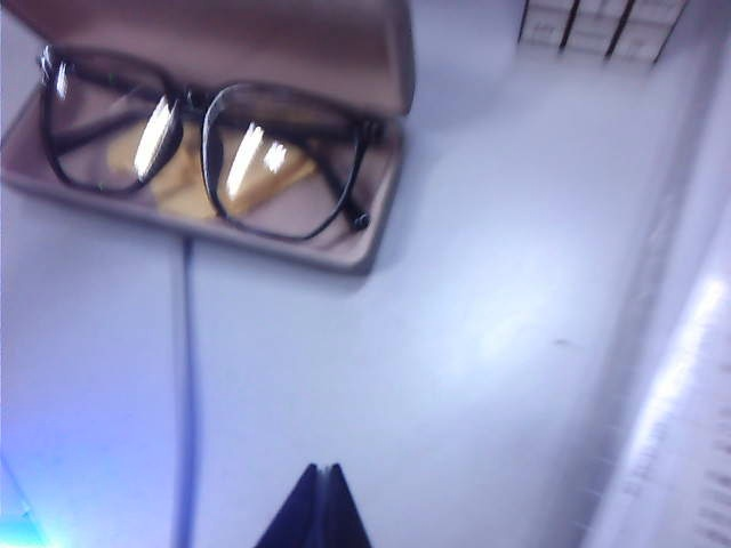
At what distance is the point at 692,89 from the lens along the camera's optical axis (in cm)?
21.3

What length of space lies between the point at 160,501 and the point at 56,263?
0.109 meters

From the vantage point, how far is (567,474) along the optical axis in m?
0.164

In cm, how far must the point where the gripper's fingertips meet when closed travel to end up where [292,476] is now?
8.6

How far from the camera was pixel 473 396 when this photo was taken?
0.579 feet

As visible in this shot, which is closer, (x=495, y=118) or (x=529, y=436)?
(x=529, y=436)

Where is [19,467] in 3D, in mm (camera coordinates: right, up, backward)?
(-126, -70, -185)

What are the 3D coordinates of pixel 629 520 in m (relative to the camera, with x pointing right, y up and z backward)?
(0.075, -0.072, -0.151)

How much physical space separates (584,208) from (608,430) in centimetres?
8.2

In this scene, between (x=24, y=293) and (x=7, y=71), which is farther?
(x=7, y=71)

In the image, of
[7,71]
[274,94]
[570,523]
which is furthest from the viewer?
[7,71]

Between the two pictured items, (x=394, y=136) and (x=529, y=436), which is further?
(x=394, y=136)

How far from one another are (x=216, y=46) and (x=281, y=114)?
3.2 centimetres

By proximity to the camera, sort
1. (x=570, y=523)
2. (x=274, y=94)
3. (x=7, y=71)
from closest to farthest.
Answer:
(x=570, y=523) < (x=274, y=94) < (x=7, y=71)

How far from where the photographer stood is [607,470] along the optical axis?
16.2cm

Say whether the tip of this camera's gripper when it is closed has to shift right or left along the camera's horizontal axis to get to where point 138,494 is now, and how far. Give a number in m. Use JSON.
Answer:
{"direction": "left", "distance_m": 0.070}

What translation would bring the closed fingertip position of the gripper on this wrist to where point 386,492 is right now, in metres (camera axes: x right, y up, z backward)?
(0.014, -0.034, -0.073)

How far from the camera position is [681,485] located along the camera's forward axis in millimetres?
152

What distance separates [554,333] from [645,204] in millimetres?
63

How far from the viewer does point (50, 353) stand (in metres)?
0.201

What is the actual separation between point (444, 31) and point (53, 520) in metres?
0.250

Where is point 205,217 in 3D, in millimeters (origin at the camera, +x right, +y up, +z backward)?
(-65, 21, -204)

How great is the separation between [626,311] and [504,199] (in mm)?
60

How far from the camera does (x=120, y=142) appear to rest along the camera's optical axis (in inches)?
8.69

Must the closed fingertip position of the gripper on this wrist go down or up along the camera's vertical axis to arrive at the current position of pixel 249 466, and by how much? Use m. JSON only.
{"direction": "down", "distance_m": 0.029}

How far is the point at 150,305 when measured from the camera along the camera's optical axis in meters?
0.204

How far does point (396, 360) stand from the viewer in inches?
7.27
